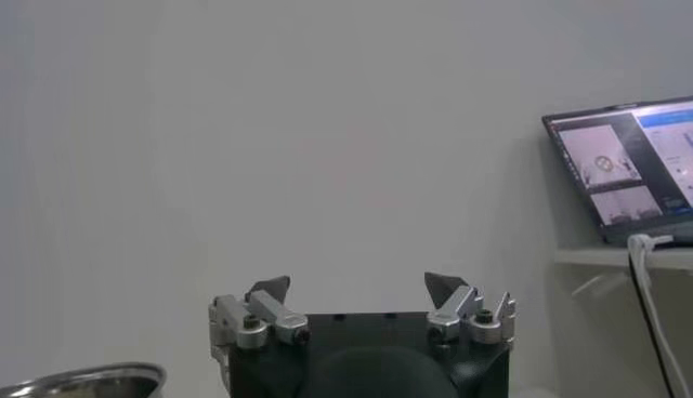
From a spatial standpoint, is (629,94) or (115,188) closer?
(115,188)

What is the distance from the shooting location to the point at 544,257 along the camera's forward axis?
644 mm

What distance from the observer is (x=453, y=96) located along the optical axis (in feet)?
2.153

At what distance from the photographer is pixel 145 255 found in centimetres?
58.4

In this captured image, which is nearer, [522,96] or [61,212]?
[61,212]

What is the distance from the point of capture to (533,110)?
670 mm

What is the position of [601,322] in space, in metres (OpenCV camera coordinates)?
(0.448, 0.208, 0.625)

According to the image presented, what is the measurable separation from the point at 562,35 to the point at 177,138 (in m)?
0.745

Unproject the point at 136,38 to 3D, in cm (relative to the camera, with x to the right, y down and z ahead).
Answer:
(-36.1, -28.5, 60.2)

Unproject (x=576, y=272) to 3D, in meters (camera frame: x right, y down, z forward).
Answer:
(0.401, 0.117, 0.622)

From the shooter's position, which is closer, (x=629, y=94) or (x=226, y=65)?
(x=226, y=65)

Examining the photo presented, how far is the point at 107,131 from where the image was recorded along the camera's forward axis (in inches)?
23.19

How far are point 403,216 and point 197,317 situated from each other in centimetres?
38.6

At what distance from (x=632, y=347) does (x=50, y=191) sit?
3.312 feet

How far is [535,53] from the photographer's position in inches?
26.76

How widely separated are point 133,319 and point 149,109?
0.348 m

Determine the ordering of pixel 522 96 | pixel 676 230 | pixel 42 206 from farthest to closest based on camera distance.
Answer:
pixel 522 96, pixel 42 206, pixel 676 230

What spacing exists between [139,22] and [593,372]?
100.6cm

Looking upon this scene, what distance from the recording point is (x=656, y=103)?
682 millimetres

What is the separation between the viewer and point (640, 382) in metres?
0.620

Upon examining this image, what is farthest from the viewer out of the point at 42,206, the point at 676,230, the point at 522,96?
the point at 522,96

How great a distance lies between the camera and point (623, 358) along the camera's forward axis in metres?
0.627

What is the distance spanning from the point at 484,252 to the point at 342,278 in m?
0.258
